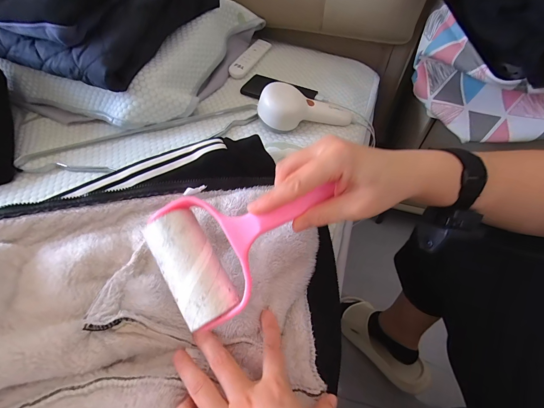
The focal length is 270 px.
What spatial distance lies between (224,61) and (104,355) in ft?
1.861

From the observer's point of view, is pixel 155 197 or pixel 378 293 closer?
pixel 155 197

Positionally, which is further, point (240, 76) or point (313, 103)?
point (240, 76)

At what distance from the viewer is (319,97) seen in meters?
0.533

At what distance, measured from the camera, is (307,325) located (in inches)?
11.47

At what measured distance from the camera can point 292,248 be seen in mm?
311

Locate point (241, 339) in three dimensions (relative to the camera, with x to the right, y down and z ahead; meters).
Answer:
(-0.031, 0.137, 0.277)

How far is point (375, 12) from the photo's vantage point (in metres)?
0.793

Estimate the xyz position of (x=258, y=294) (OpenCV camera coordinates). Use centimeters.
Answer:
(-1.4, 9.6, 29.2)

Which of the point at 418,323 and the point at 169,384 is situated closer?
the point at 169,384

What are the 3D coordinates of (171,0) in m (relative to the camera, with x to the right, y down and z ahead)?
(-0.176, -0.360, 0.490)

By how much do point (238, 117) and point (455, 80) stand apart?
444mm

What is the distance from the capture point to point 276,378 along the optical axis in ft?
0.745

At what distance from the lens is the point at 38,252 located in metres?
0.299

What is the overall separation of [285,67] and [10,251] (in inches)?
22.77

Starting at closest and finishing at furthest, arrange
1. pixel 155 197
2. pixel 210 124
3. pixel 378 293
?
pixel 155 197 < pixel 210 124 < pixel 378 293

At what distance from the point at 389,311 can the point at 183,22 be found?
0.733 meters

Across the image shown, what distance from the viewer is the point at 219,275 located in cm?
24.1

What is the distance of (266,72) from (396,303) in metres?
0.595

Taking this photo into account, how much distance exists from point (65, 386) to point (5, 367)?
0.147ft

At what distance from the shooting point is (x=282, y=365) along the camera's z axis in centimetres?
24.3

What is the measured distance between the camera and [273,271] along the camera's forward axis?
0.300 meters

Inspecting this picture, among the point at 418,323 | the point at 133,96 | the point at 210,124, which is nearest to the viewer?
the point at 133,96
